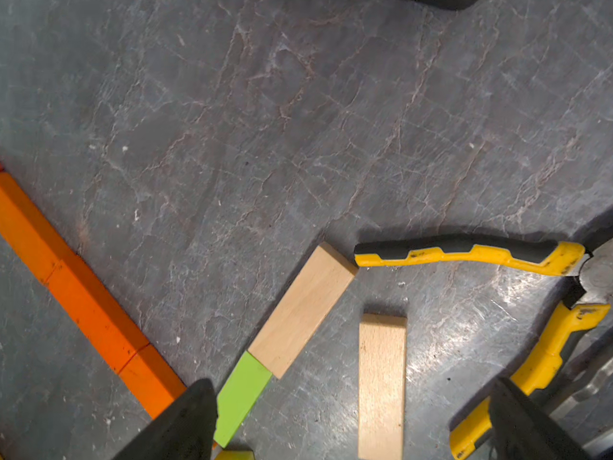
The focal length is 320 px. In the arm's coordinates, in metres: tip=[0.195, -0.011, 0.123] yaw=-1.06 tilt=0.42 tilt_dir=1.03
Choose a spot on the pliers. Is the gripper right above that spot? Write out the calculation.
Pliers: pixel (524, 260)
Going straight down, the gripper lands at: (396, 283)
Offset right in the picture: about 0.072 m
Offset up in the picture: about 0.022 m
Picture right, in the arm's axes = (cos(yaw), sin(yaw)) = (cos(-1.06), sin(-1.06)) = (0.489, -0.872)
Picture up, in the arm's axes = (-sin(yaw), cos(yaw)) = (0.872, 0.489)
Move = offset right * picture right + offset up * picture up = 0.072 * (0.489, -0.872) + 0.022 * (0.872, 0.489) = (0.054, -0.052) m
Target = tip + move = (0.195, -0.011) + (0.054, -0.052) = (0.249, -0.063) m
Length of the move = sqrt(0.054^2 + (-0.052)^2) = 0.075 m
Lined up (within 0.02 m)? 0.075 >= 0.02, so no
